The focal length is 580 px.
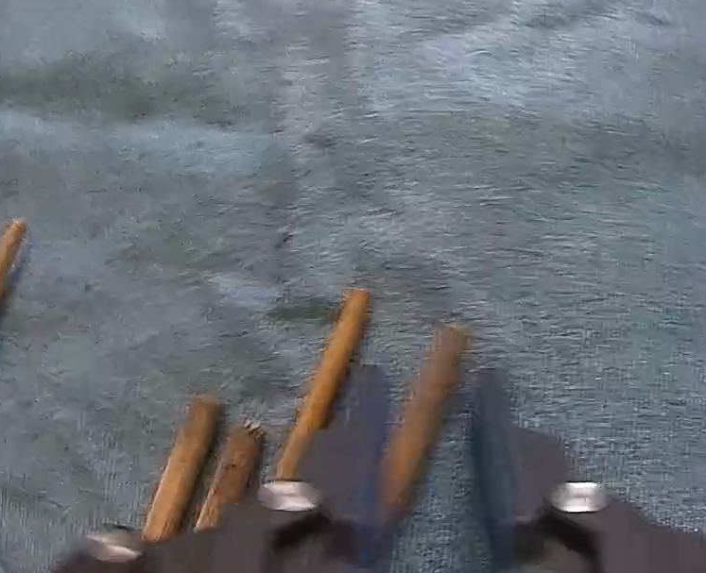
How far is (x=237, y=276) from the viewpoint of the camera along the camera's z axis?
0.140 meters

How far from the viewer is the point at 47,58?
0.547 feet

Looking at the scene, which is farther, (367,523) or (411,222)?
(411,222)

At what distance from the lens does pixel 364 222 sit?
0.140 meters

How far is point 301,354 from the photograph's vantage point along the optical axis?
13.3cm

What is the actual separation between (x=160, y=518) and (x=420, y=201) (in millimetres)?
99

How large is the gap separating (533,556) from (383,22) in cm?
14.3

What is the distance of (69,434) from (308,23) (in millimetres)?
132

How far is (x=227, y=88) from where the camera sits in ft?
0.507

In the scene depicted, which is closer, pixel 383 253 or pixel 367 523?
pixel 367 523

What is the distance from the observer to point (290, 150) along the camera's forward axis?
0.147 meters

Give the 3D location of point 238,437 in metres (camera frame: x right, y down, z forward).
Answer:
(-0.026, 0.034, 0.126)

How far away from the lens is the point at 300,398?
0.429 feet

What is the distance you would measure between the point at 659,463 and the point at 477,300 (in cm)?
5.9

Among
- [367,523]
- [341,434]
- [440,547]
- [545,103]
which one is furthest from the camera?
[545,103]

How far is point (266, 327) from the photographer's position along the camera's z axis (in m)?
0.136

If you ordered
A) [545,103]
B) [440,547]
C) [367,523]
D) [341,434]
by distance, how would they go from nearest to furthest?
[367,523] → [341,434] → [440,547] → [545,103]

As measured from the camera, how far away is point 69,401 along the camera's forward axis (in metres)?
0.136

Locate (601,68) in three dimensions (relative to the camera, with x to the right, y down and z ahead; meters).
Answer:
(0.069, -0.061, 0.144)

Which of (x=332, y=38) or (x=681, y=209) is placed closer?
(x=681, y=209)

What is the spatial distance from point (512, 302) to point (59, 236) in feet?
0.402

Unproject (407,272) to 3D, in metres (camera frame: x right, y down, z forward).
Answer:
(0.013, -0.003, 0.136)

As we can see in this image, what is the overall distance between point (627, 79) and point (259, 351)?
0.403ft
